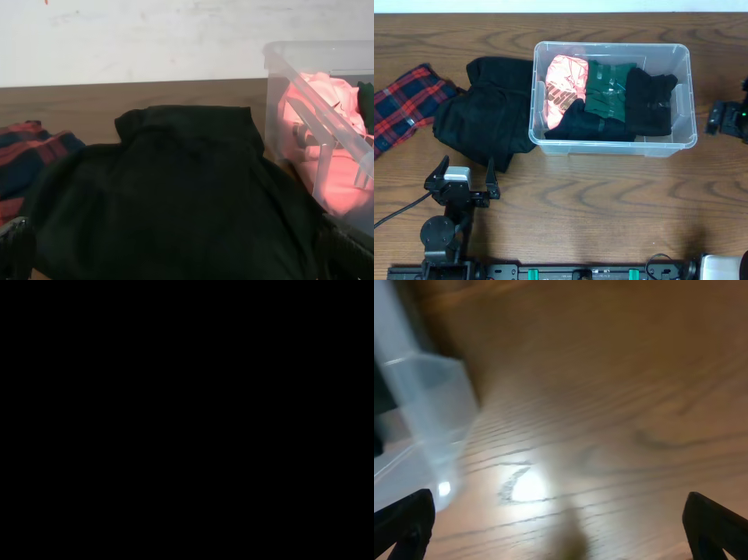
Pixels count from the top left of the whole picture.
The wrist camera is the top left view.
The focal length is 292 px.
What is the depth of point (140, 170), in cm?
29.2
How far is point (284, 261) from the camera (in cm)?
22.7
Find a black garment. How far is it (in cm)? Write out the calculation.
Pixel: (175, 200)
Opposite edges: (27, 197), (310, 197)
Size in pixels = 310 - 27 = 283 px
Real size ≈ 25.7 cm
Depth = focal length * real size / size in pixels = 292 * 25.7 / 283 = 26.5 cm
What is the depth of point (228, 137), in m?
0.352
